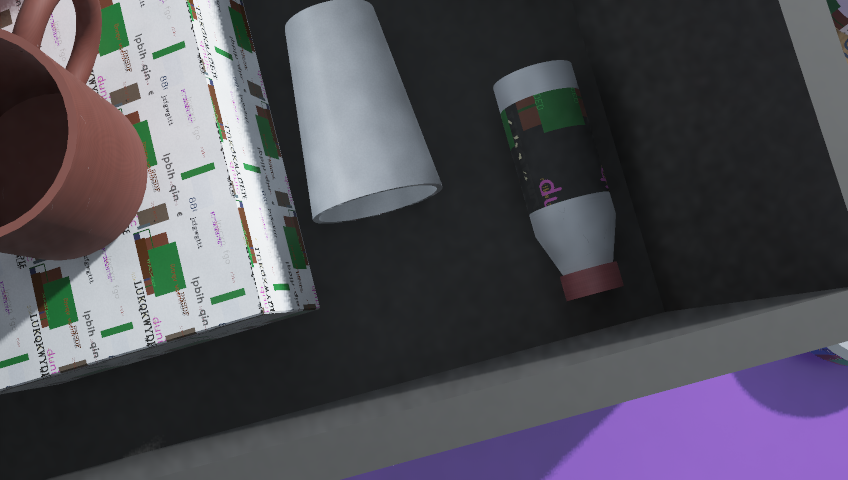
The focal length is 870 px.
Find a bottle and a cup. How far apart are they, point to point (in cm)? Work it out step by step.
Bottle: at (561, 174), depth: about 43.2 cm
Cup: at (354, 116), depth: about 41.4 cm
Difference in the image plane: about 10.5 cm
Depth difference = 43.2 - 41.4 = 1.8 cm
Straight-line distance = sqrt(difference in the image plane^2 + depth difference^2) = sqrt(10.5^2 + 1.8^2) = 10.7 cm
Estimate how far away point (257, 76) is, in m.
0.433
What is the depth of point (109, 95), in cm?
38.9
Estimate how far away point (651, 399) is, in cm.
46.4
